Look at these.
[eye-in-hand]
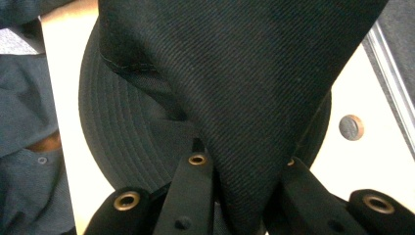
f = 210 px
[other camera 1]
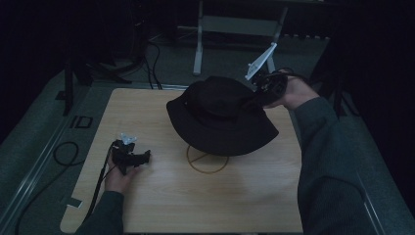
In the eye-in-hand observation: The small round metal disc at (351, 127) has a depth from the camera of 386 millimetres.
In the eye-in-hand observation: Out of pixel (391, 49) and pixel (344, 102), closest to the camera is pixel (344, 102).
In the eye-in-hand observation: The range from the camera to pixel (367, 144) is 382 millimetres.
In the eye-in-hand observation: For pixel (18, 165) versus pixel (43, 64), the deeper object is pixel (43, 64).
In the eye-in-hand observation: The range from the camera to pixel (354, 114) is 392 millimetres.
